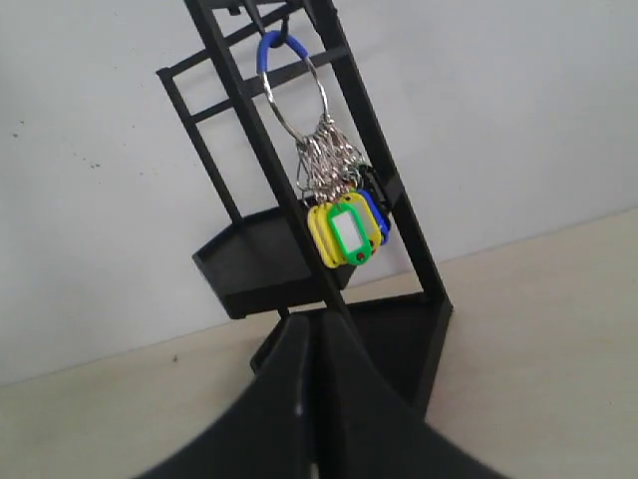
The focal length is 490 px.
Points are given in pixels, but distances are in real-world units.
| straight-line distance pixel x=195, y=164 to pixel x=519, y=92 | 0.451 m |
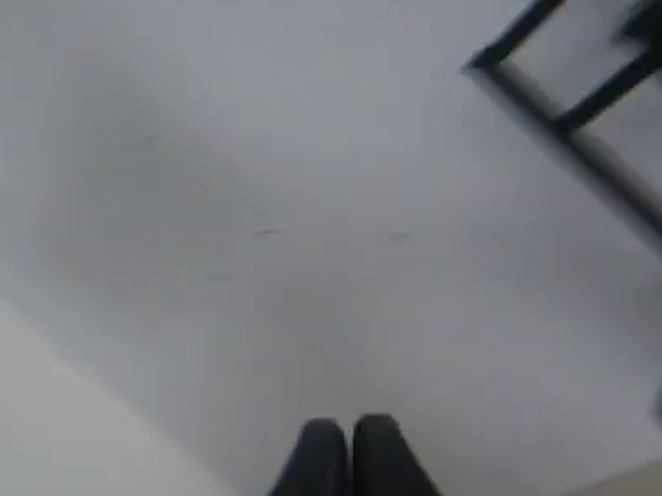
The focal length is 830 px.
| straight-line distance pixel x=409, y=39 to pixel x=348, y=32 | 0.048 m |
